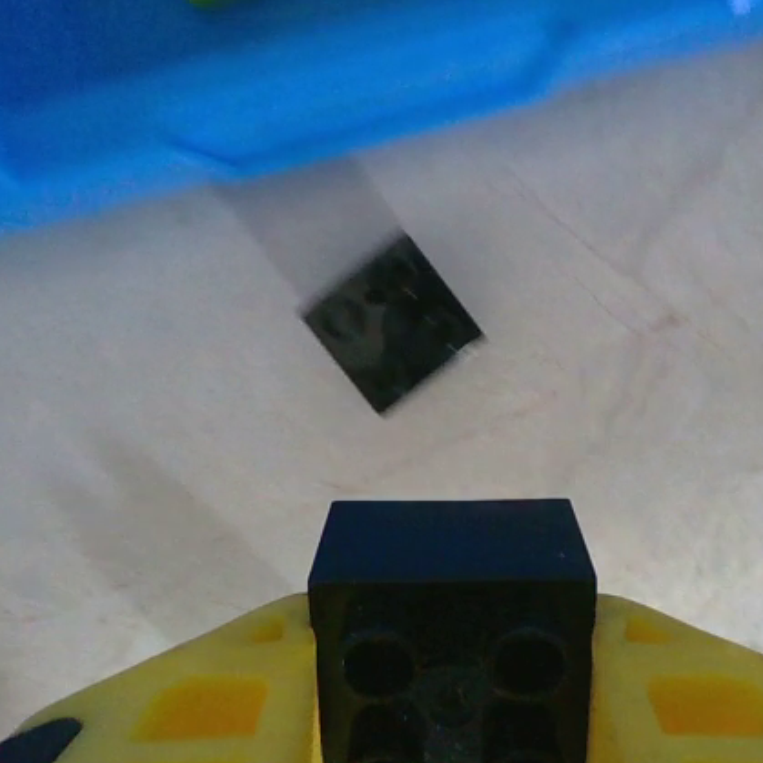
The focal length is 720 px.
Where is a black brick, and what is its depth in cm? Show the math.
Position in the image: (450, 559)
Edge pixels: (317, 652), (590, 652)
Size in the image = 590 - 317 = 273 px
Physical size ≈ 3.0 cm
Distance = focal length * physical size / size in the image = 720 * 3.0 / 273 = 7.9 cm
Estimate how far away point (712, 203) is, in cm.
18.3
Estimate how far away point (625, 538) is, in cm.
19.3
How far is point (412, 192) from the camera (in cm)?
18.1
